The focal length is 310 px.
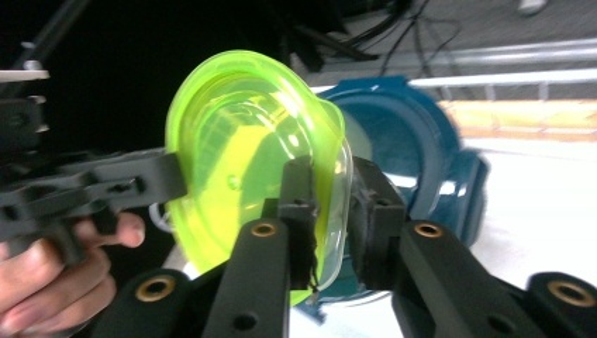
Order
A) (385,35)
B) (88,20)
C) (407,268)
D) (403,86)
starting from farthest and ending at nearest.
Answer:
(385,35)
(88,20)
(403,86)
(407,268)

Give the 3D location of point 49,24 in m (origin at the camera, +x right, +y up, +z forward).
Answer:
(-0.712, 0.418, 0.874)

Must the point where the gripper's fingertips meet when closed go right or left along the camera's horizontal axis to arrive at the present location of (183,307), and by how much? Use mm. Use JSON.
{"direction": "left", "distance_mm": 28}

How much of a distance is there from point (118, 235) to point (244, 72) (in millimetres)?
138

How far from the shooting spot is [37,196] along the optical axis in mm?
144

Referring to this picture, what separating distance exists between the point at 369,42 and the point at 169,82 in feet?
3.469

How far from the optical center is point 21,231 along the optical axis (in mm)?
143

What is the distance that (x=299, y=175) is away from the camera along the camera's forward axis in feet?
0.297

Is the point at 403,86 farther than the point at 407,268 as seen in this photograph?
Yes

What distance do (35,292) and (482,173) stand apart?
0.805 feet

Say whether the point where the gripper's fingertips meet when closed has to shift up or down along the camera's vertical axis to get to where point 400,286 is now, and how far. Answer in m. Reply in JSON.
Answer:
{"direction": "down", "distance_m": 0.019}

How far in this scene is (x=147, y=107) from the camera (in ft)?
3.676

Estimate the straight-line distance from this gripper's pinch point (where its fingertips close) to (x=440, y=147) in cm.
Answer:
8.6

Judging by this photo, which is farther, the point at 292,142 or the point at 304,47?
the point at 304,47

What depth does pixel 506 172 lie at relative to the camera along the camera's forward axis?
0.369 metres

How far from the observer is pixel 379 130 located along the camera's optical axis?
7.20 inches

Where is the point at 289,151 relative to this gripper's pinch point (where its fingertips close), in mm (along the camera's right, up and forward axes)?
(-12, 15, 9)

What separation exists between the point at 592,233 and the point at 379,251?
35.3 cm

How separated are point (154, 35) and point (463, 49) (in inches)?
49.04

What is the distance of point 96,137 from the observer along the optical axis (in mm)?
1010

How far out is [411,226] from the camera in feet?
0.232

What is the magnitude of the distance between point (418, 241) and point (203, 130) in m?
0.121

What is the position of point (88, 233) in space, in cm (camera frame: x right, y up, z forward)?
(-13.0, -3.9, 18.9)

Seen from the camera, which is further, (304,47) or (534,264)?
(304,47)

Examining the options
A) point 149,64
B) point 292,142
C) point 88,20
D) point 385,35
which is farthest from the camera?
point 385,35

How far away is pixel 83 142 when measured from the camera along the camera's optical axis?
985mm

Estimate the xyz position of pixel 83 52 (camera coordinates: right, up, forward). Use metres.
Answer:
(-0.666, 0.365, 0.946)
